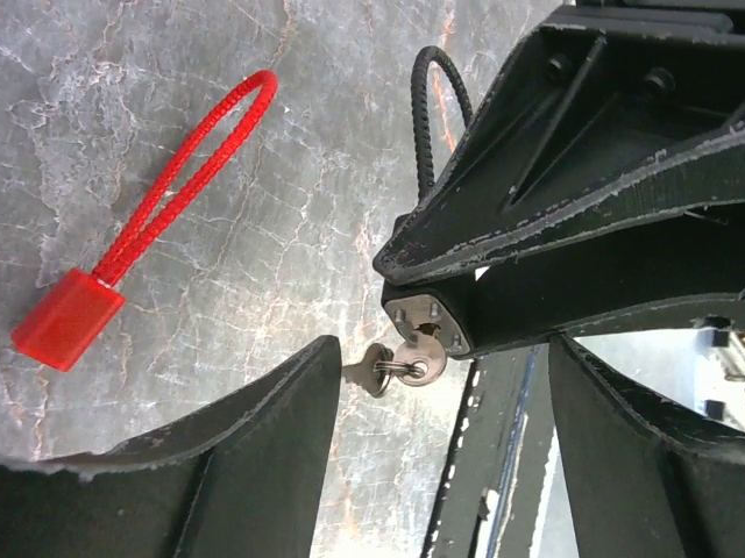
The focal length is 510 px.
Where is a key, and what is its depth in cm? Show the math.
Pixel: (360, 372)
Edge pixels: (360, 386), (384, 346)
Apparent size = sqrt((384 - 360)**2 + (386 - 346)**2) = 47 px
True size ~ 1.3 cm
Depth = focal length * true size / apparent size = 510 * 1.3 / 47 = 14.1 cm
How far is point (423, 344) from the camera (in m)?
0.141
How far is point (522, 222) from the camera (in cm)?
11.6
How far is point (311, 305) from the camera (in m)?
0.272
